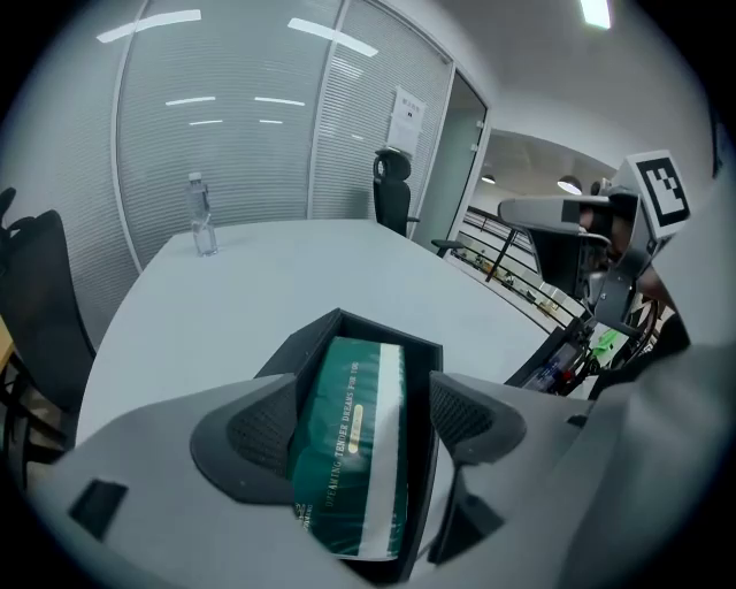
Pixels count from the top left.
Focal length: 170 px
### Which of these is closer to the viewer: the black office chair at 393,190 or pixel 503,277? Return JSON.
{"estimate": "black office chair at 393,190"}

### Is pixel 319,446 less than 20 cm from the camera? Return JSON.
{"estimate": true}

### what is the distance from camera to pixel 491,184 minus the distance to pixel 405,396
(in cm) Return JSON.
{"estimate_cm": 218}

